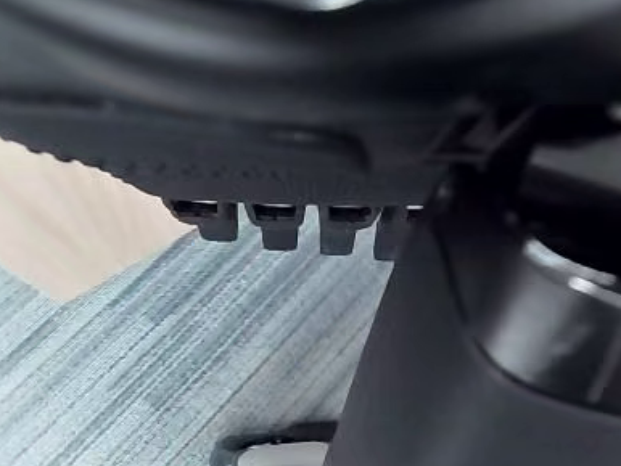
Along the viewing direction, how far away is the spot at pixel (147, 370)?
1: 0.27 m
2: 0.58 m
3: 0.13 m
2
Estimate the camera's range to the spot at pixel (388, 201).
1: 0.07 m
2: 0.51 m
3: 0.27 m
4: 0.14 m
1
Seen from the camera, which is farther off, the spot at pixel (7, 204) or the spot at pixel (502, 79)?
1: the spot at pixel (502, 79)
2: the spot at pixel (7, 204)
2
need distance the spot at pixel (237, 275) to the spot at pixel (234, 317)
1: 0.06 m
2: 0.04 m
1
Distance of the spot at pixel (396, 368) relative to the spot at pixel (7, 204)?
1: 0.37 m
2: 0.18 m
1
